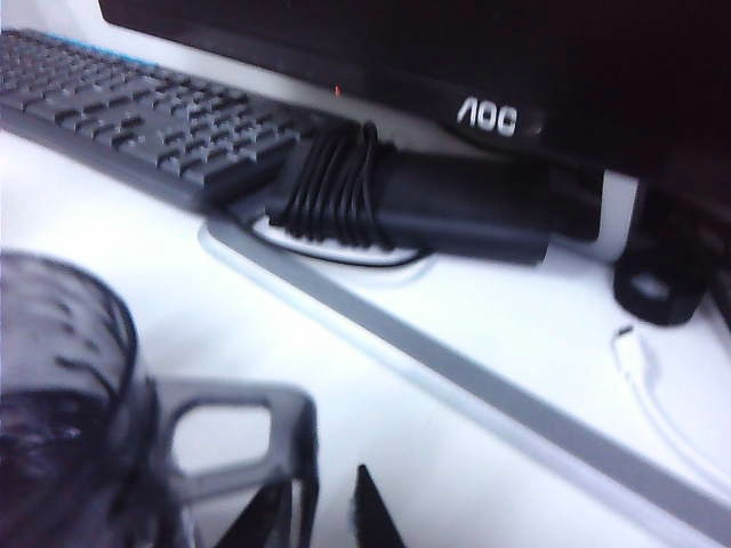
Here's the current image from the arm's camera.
[INFO] distance camera to the spot at 324,458 (inches): 7
[INFO] the spot at 484,48 distance to camera (inches): 7
[INFO] the spot at 271,19 depth (from camera) (inches): 9
[INFO] distance from camera to the spot at 392,274 (inches): 10
[INFO] farther object (the spot at 329,320 | the spot at 162,150): spot at 162,150
